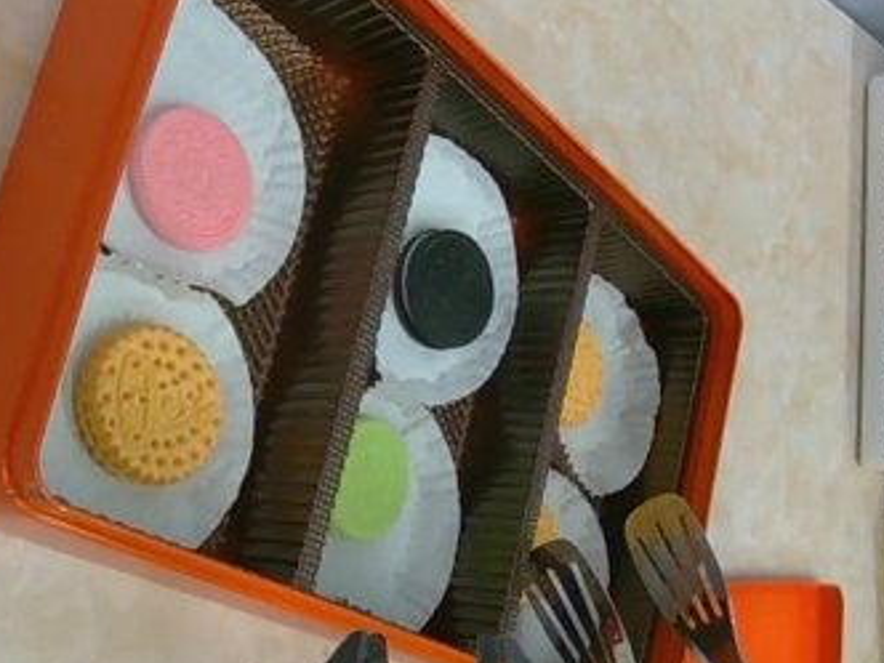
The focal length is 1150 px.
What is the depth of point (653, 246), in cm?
49.7
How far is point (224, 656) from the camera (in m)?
0.387
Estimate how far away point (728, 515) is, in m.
0.652
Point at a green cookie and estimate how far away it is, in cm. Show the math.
Location: (374, 480)
Edge pixels: (362, 538), (389, 424)
Apparent span = sqrt((389 - 362)^2 + (538 - 424)^2) = 117 px
Real span: about 4.3 cm
Depth = focal length * real span / apparent span = 1150 * 4.3 / 117 = 42.3 cm
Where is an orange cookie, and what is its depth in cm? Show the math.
Location: (147, 387)
Edge pixels: (149, 326), (149, 485)
Apparent span = 485 - 326 = 159 px
Real span: about 4.8 cm
Depth = focal length * real span / apparent span = 1150 * 4.8 / 159 = 34.7 cm
